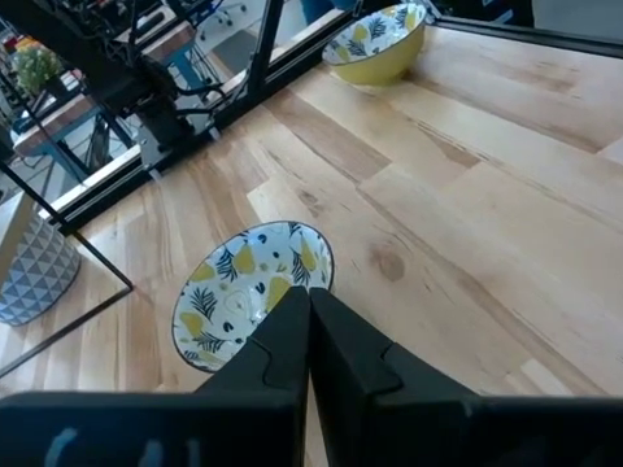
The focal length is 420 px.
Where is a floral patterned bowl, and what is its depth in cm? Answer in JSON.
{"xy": [274, 258], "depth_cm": 32.2}
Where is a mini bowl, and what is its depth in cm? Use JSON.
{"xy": [395, 26], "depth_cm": 49.5}
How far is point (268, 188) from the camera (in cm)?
45.6
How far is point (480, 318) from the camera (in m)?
0.245
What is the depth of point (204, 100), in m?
0.673
